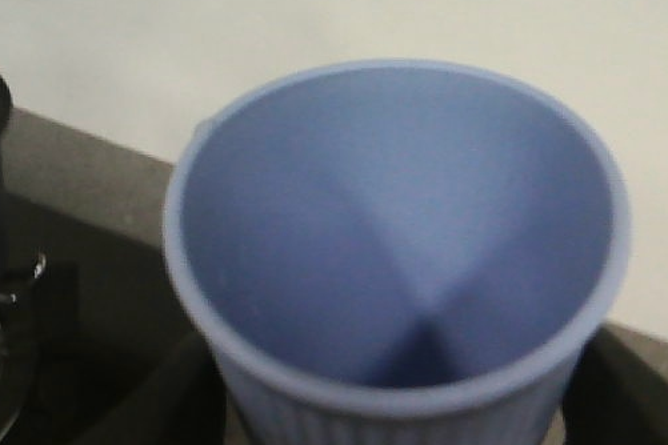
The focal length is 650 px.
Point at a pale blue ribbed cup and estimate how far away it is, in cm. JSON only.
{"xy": [394, 241], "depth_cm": 15.9}
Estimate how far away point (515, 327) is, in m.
0.15
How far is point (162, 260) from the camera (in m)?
0.44
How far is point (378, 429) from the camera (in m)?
0.08
